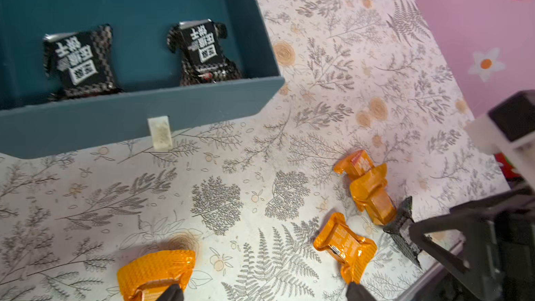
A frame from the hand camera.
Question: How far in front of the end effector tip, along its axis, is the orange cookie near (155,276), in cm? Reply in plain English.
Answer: To be level with the orange cookie near (155,276), the gripper must still advance 8.2 cm.

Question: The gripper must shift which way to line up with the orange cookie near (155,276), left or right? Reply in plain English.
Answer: With the gripper as reference, the orange cookie near (155,276) sits to the left.

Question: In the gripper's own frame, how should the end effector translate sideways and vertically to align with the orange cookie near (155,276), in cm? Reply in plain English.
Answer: The alignment correction needed for the orange cookie near (155,276) in the gripper's own frame is 10.4 cm left and 9.5 cm down.

